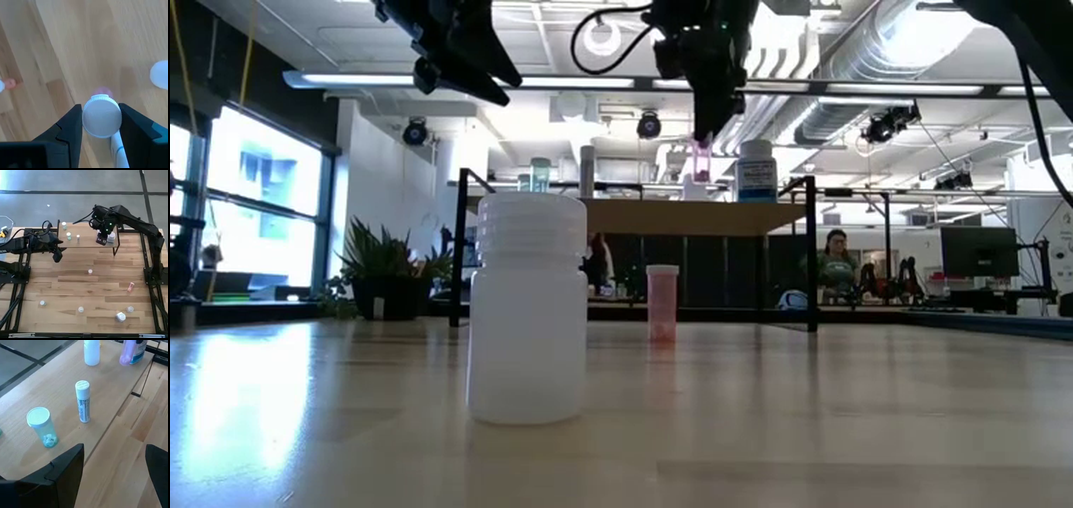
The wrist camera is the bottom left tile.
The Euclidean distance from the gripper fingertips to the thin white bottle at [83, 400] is 11.4 cm.
